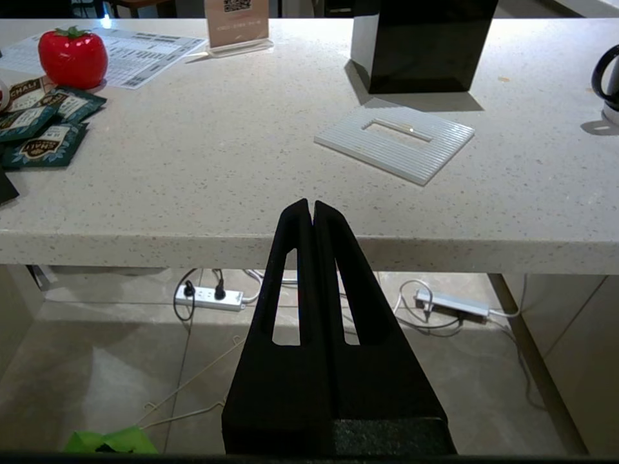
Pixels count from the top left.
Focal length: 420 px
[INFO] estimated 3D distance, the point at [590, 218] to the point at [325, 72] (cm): 38.0
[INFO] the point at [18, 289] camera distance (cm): 118.3
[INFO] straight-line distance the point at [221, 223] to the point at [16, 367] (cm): 120.7
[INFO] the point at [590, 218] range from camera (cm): 37.6
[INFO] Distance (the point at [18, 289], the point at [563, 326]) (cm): 150.8
